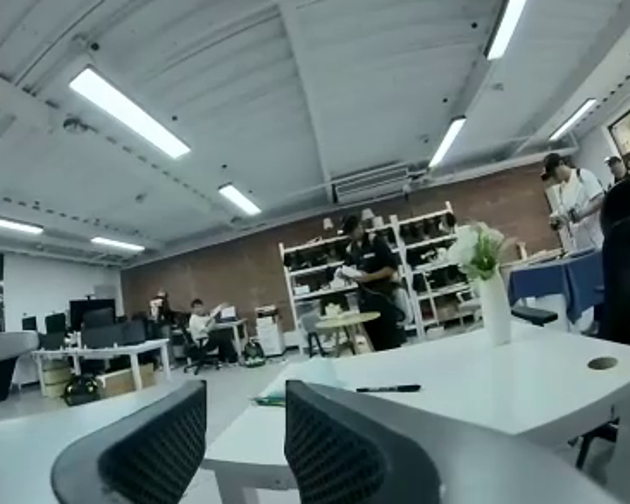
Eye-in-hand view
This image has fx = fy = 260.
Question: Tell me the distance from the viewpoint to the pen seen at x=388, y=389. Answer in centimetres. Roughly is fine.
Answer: ~54 centimetres

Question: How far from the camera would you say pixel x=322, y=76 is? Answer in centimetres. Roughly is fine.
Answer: ~224 centimetres

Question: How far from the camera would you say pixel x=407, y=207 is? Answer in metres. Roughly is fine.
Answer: ~4.95 metres

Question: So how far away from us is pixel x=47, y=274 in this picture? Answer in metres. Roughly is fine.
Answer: ~3.51 metres

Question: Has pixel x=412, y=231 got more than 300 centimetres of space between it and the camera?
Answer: Yes

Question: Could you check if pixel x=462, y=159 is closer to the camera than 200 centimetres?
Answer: No

